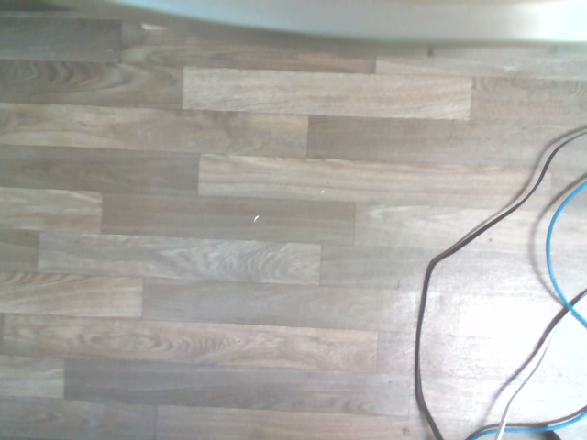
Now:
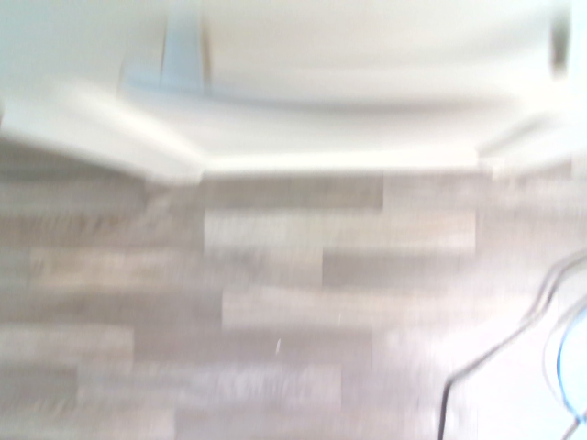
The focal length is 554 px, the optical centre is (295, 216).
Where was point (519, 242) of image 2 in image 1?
[516, 117]
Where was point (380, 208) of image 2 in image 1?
[372, 74]
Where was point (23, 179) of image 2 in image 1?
out of view
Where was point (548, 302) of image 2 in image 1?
[541, 180]
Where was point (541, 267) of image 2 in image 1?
[537, 144]
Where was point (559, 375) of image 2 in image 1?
[548, 257]
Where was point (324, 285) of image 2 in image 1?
[307, 156]
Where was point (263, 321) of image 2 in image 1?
[241, 192]
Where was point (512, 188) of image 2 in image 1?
[512, 58]
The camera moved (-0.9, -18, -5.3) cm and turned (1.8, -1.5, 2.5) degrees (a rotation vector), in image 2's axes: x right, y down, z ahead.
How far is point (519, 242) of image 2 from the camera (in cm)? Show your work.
In image 1: (516, 117)
Lens distortion: small
With the camera's turn undone = (516, 117) rotated by (-1.8, 1.5, -2.5) degrees = (528, 124)
Disparity in y = 124 - 242 = -118 px
Pixels from centre = 124 - 216 = -92 px
Depth = (focal length * move down - pixels from centre * move ahead) / disparity = (554 * (-18) - (-92) * (-5.3)) / (-118) = (-9972 - 487.6) / (-118) = -10459.6 / (-118) = 88.6 cm
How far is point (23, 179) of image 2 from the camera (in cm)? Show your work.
In image 1: out of view, so can't triangulate
Depth: about 93.8 cm
